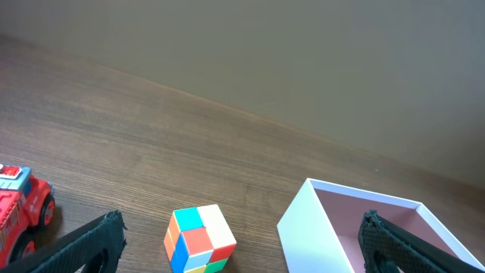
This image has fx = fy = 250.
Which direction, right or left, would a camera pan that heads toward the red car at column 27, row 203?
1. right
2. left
2
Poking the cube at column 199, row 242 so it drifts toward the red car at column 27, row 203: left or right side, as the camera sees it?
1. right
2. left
1
